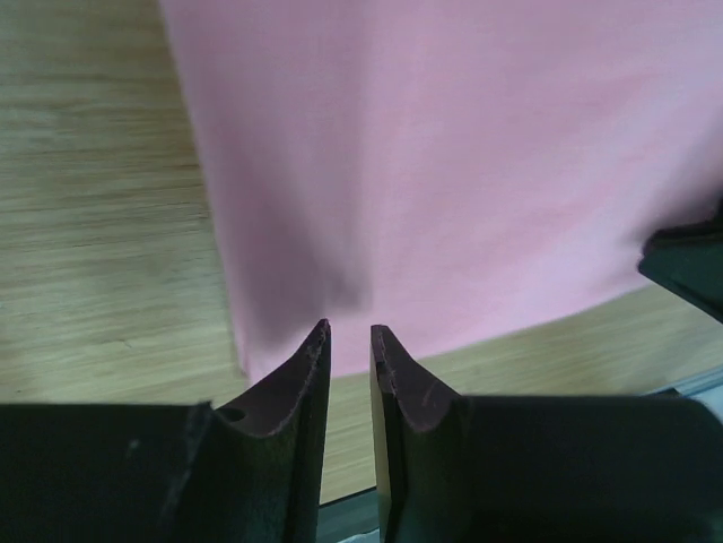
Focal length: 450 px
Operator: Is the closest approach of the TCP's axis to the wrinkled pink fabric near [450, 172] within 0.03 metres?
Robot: No.
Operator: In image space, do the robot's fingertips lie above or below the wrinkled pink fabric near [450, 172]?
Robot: Below.
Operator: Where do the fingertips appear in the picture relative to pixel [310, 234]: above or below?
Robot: Below.
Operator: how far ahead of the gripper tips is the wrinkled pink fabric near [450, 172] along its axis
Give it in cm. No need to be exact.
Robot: 3
